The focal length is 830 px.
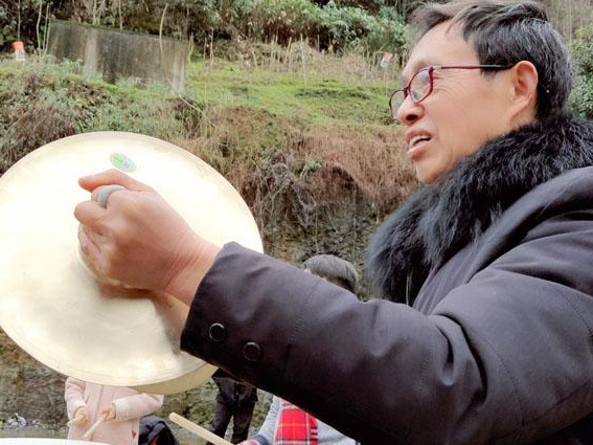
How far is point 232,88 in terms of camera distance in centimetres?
1464

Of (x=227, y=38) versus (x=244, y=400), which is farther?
(x=227, y=38)

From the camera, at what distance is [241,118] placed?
12.2m

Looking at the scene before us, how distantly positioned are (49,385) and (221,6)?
39.1 ft

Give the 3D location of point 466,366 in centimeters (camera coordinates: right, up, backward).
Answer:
(19, -16, -92)

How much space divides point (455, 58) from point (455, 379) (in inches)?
34.6

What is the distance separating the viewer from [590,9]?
26.1m

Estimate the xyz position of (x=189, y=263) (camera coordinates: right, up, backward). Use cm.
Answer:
(-13, -5, -101)

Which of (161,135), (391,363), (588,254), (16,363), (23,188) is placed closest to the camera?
(391,363)

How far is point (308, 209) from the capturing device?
11743mm

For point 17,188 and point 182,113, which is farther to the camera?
point 182,113

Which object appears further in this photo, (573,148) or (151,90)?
(151,90)

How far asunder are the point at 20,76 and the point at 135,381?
1161 centimetres

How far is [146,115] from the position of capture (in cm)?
1234

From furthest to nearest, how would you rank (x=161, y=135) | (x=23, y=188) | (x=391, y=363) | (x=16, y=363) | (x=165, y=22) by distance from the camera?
(x=165, y=22) > (x=161, y=135) > (x=16, y=363) > (x=23, y=188) > (x=391, y=363)

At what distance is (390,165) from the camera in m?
12.3

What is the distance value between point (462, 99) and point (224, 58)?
17235 millimetres

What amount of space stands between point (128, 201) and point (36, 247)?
602 millimetres

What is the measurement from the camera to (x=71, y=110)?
39.1ft

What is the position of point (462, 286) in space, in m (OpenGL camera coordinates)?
(0.21, -0.08, -1.05)

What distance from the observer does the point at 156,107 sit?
40.9 feet

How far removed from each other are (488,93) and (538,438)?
74 centimetres

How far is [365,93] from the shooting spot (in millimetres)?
15352
